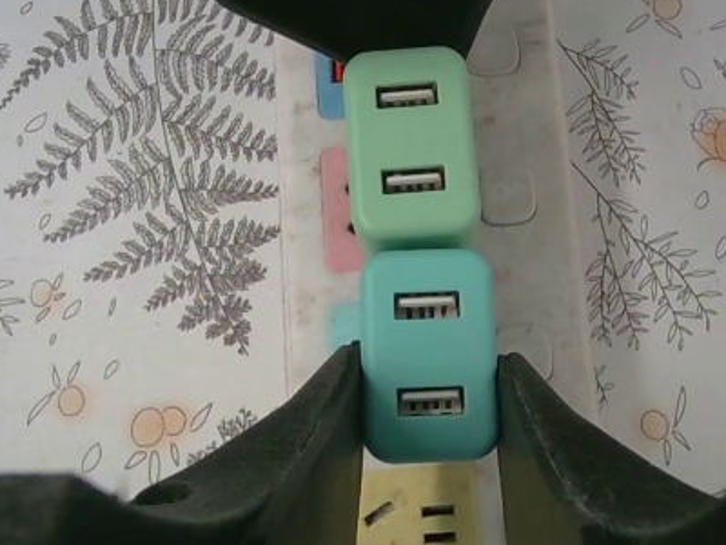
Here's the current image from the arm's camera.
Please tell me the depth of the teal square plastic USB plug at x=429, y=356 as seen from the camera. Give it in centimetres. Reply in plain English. From where the picture was taken, the teal square plastic USB plug at x=429, y=356 is about 13.2 centimetres away.
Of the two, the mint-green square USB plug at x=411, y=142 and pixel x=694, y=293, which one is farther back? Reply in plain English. As for the mint-green square USB plug at x=411, y=142 and pixel x=694, y=293, the farther away is pixel x=694, y=293.
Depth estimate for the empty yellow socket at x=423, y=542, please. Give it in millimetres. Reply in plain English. The empty yellow socket at x=423, y=542 appears at a camera distance of 170 millimetres.
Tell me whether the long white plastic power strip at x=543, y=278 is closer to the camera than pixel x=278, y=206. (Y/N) Y
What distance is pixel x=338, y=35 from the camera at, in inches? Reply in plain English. Relative to the camera, pixel x=338, y=35 sits at a depth of 6.2 inches.
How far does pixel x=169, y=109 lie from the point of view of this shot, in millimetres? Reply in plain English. From where the picture was taken, pixel x=169, y=109 is about 232 millimetres away.
